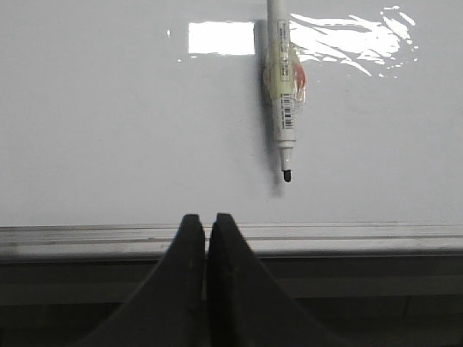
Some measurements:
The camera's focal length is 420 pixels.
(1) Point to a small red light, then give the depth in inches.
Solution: No small red light visible
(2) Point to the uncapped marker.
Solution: (281, 90)
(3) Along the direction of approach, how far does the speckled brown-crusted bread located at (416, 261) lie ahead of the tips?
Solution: Not in this picture
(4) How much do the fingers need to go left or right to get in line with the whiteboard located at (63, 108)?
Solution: 3.8 in left
